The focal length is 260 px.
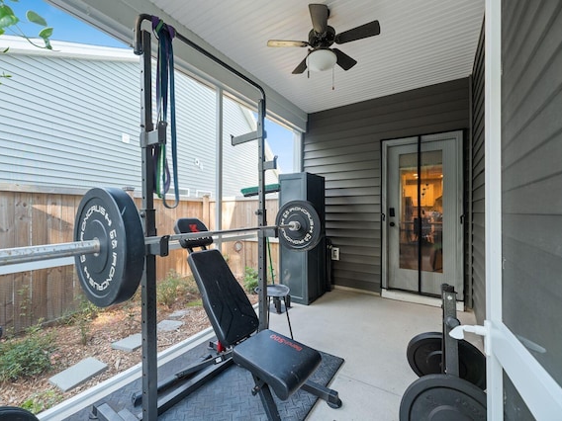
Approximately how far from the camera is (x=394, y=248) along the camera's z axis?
385cm

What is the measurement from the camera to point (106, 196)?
0.94 m

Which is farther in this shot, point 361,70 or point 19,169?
point 361,70

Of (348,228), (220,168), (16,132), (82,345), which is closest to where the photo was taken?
(16,132)

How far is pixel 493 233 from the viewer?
3.38 feet

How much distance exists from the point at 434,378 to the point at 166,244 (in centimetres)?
158

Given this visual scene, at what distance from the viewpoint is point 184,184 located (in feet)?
9.55

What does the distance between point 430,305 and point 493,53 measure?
3324mm

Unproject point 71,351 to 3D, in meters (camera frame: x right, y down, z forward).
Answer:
(-1.53, 1.03, 1.85)

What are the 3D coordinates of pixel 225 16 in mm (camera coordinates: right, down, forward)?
(-517, -1790, 2352)

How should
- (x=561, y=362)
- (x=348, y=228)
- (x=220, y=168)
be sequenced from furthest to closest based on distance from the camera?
(x=348, y=228) → (x=220, y=168) → (x=561, y=362)

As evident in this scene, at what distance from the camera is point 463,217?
3.33 m

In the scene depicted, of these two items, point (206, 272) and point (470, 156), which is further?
point (470, 156)

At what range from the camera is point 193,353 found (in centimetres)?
232

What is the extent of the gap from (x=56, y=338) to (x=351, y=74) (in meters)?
3.94

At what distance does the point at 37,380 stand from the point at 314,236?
7.17ft

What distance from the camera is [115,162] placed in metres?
2.16

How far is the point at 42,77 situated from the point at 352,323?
3.55 metres

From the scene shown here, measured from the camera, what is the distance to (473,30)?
256 cm

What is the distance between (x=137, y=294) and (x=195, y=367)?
0.91m

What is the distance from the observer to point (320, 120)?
4.41 m

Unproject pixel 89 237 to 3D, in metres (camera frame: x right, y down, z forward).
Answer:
(-0.76, 0.11, 1.00)
